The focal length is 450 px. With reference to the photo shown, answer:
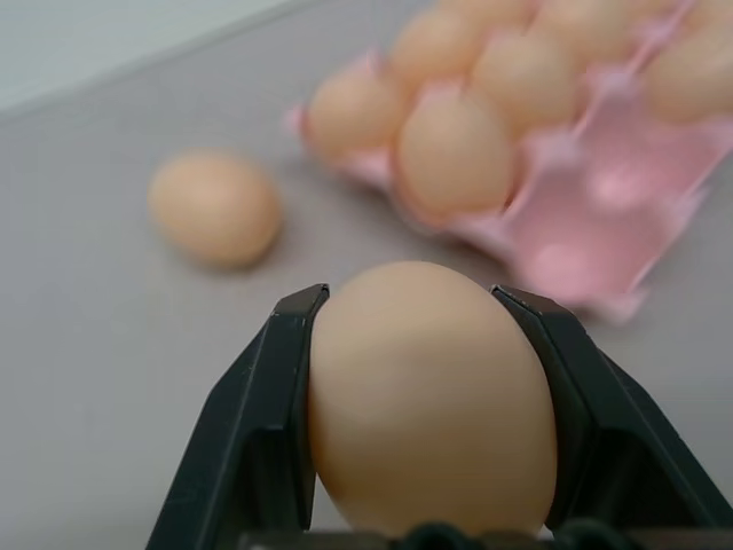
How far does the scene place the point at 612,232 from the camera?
0.493 feet

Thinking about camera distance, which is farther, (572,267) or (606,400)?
(572,267)

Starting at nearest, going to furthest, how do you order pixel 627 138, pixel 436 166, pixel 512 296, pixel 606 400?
1. pixel 606 400
2. pixel 512 296
3. pixel 436 166
4. pixel 627 138

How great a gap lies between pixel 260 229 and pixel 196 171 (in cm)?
2.8

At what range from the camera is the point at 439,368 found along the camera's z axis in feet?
0.220

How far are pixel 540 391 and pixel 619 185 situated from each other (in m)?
0.136

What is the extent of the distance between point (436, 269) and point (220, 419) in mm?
44

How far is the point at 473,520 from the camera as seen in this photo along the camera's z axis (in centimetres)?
6.5

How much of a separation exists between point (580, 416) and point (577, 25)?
16.8 cm

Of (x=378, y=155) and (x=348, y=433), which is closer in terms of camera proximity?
(x=348, y=433)

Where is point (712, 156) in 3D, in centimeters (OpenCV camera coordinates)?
(11.8, -4.1, 15.2)

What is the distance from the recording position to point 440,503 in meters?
0.065

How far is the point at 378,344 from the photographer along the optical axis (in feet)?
0.227

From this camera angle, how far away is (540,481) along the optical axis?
66 millimetres

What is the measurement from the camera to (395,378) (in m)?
0.066

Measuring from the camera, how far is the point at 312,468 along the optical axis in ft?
0.228

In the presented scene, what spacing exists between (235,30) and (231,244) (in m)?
0.175

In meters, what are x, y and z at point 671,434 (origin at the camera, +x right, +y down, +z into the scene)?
(0.042, 0.022, 0.062)

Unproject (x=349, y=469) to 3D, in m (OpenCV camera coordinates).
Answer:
(-0.003, 0.029, 0.067)

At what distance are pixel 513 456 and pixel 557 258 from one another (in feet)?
0.353

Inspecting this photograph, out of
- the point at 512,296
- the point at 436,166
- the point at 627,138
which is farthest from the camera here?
the point at 627,138

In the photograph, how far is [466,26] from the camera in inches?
6.84

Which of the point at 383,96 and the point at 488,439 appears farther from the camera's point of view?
the point at 383,96
